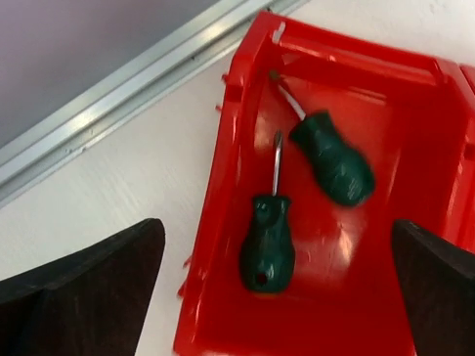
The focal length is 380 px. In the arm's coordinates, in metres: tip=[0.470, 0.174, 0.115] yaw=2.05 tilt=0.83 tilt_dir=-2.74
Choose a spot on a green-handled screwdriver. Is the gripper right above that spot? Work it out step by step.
Green-handled screwdriver: pixel (267, 250)
Going straight down, the gripper lands at: (271, 207)
Offset right in the image ≈ -0.003 m
Offset up in the image ≈ -0.023 m
Image right, in the arm's axes = (cos(yaw), sin(yaw)) = (cos(2.05), sin(2.05)) = (-0.461, 0.887)
Image up, in the arm's axes = (-sin(yaw), cos(yaw)) = (-0.887, -0.461)
Move = offset right × image right + offset up × image up = -0.003 × (-0.461, 0.887) + (-0.023) × (-0.887, -0.461) = (0.022, 0.008) m
New position = tip + move = (0.470, 0.174) + (0.022, 0.008) = (0.492, 0.182) m
Length of the move = √(0.022² + 0.008²) = 0.023 m
Lined up (within 0.02 m)? 0.023 ≥ 0.02, so no
